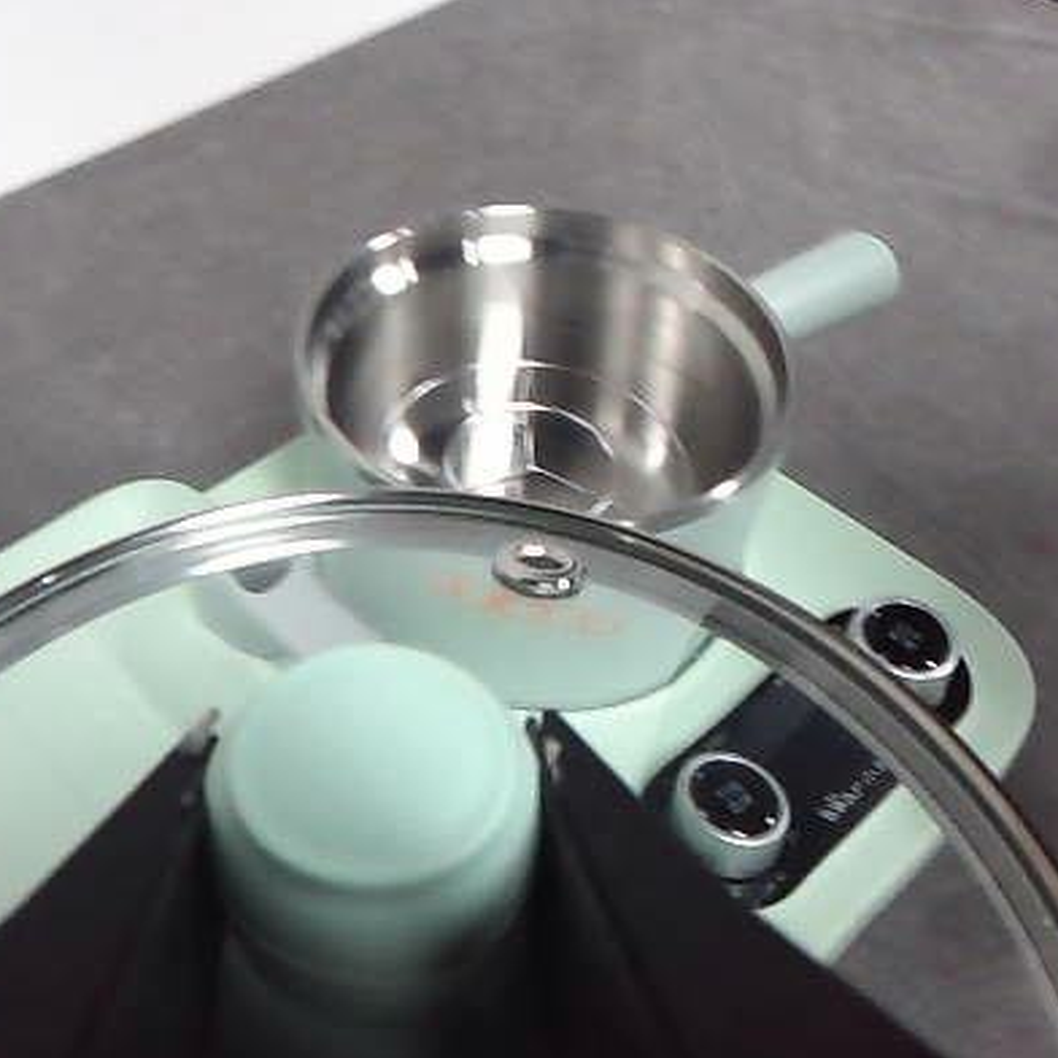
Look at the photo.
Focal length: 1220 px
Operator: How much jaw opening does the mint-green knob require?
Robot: 2.7cm.
